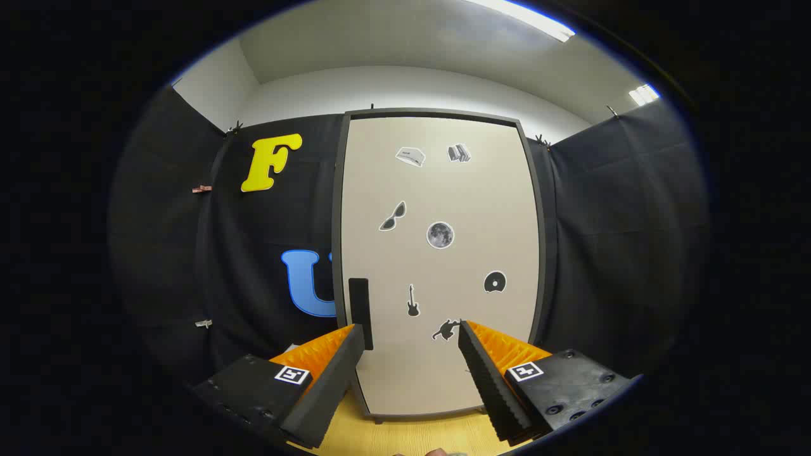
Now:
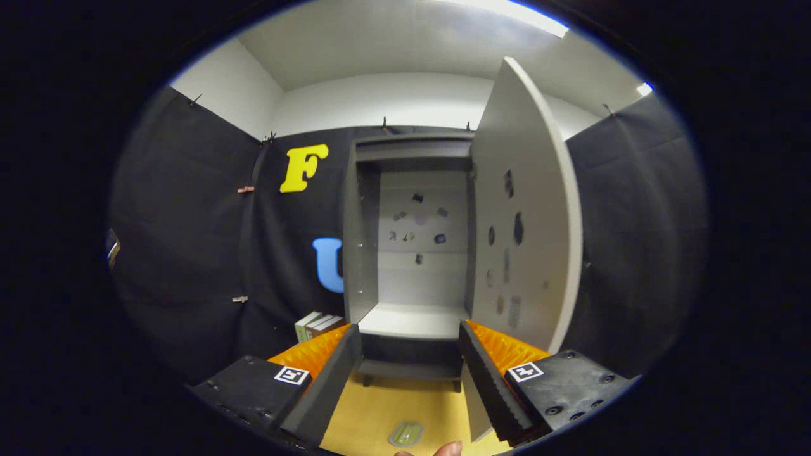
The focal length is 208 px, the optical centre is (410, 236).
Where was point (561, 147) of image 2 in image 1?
moved
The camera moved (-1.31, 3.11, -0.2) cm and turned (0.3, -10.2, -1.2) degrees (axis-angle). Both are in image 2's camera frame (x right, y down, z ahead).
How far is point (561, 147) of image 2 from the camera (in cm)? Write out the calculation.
In image 1: it moved, so can't triangulate
Depth by eye ≈ 15.5 cm
